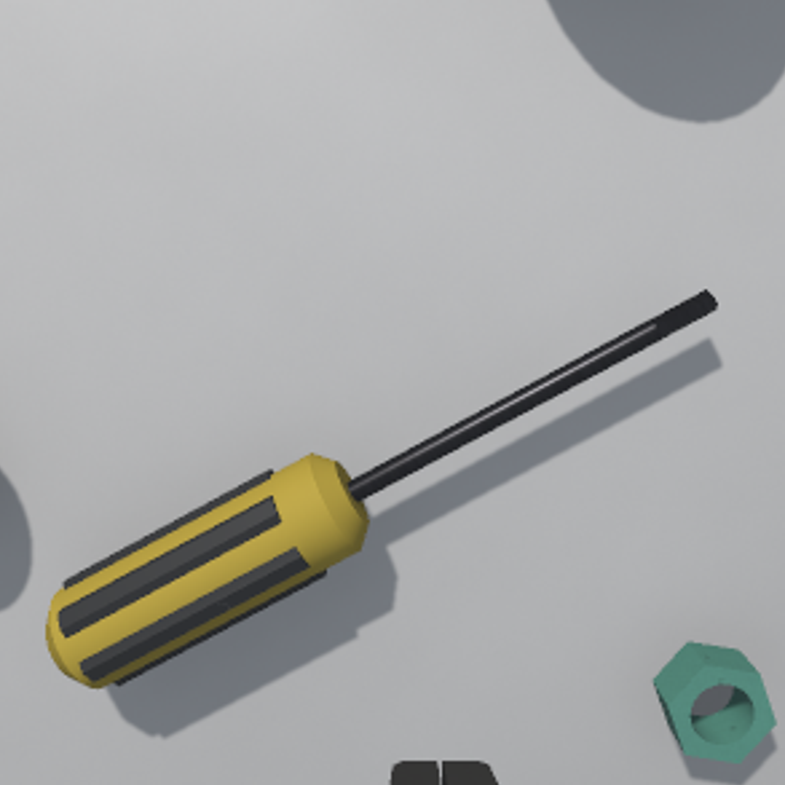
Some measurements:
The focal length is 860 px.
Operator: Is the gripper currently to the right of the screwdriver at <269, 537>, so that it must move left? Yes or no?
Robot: yes
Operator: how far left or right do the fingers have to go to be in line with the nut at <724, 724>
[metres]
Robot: About 0.052 m to the right, I think.
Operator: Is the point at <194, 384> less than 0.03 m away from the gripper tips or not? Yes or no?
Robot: no
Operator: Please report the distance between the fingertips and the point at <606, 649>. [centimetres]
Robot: roughly 5.2 cm
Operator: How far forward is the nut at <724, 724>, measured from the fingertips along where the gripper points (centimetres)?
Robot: About 3.6 cm, forward only.
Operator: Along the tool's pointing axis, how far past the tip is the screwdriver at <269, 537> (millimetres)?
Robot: Around 23 mm to go.
